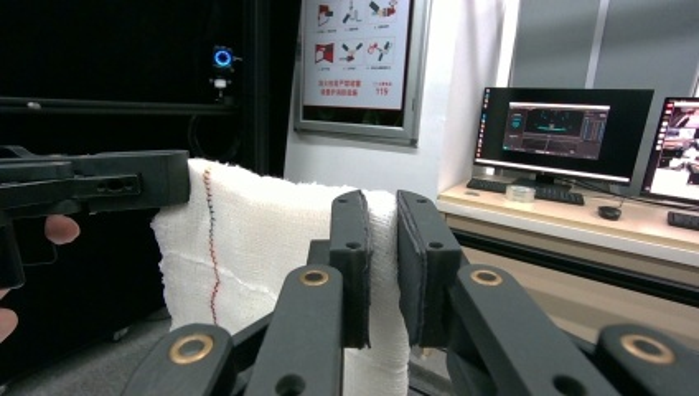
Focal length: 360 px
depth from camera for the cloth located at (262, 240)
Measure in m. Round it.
0.16
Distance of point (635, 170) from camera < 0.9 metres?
nope
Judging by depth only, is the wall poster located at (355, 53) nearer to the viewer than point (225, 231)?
nope
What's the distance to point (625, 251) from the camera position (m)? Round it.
1.07
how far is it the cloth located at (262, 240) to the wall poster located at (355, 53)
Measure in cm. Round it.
145
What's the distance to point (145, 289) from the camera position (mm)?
1633
